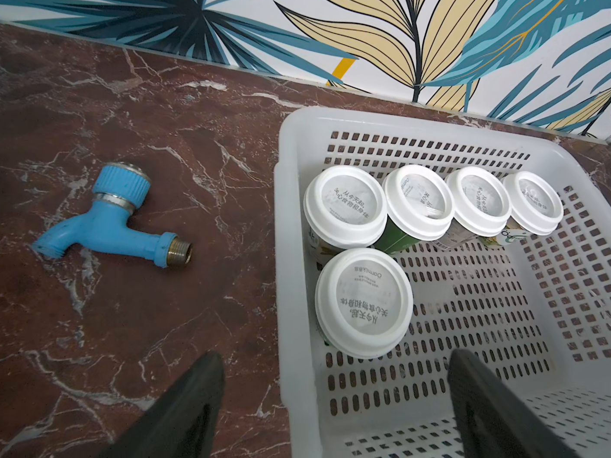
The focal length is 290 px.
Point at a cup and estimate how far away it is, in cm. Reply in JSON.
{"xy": [363, 286], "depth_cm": 21.7}
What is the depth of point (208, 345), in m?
0.235
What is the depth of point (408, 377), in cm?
26.2
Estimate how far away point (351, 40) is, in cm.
42.9
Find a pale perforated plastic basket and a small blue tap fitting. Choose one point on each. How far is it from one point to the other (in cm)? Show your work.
Pale perforated plastic basket: pixel (559, 305), depth ≈ 32.7 cm
Small blue tap fitting: pixel (98, 229), depth ≈ 23.2 cm
Gap in the image plane ≈ 45.1 cm
Depth gap = 32.7 - 23.2 = 9.5 cm
Total distance = √(gap in the image plane² + depth gap²) = √(45.1² + 9.5²) = 46.1 cm
